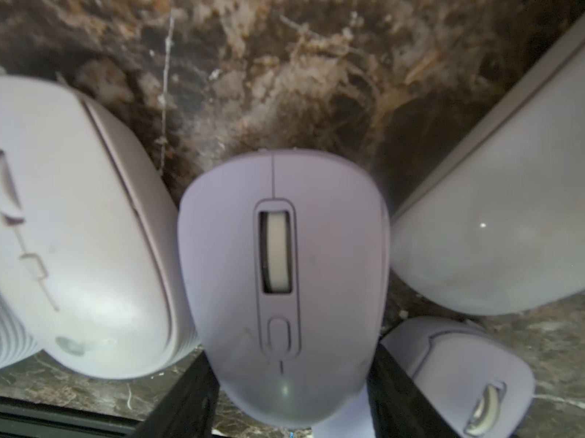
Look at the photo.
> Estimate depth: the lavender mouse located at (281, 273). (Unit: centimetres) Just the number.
6.3
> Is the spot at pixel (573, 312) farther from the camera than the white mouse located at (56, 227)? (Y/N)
Y.
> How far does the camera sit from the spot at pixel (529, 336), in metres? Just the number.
0.109
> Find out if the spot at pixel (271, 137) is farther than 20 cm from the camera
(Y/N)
N.
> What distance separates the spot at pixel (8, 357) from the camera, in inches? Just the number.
3.8
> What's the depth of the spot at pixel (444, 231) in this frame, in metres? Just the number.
0.066
